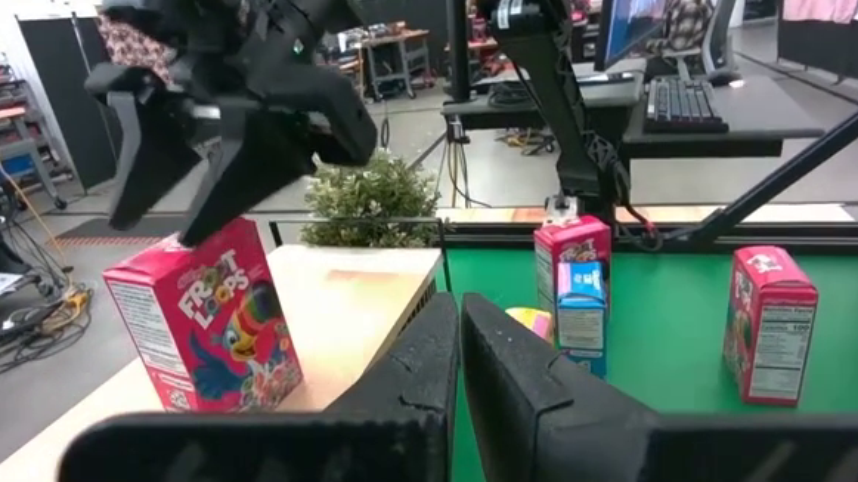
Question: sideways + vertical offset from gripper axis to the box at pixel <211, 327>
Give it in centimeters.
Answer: Left 12.5 cm and down 8.8 cm.

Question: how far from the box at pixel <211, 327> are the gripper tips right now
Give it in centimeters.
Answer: 20.5 cm.

